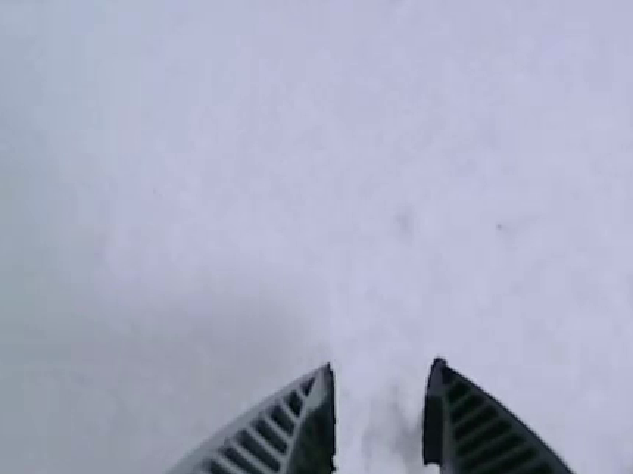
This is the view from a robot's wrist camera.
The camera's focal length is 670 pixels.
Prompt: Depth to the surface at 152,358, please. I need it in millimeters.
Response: 172

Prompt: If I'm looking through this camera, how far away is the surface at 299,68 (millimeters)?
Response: 192

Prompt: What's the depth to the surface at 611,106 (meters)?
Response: 0.185

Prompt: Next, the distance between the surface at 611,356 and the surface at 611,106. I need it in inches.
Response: 2.8

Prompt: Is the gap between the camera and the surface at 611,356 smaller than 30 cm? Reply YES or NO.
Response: YES

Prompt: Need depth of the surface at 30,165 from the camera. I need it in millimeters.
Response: 188

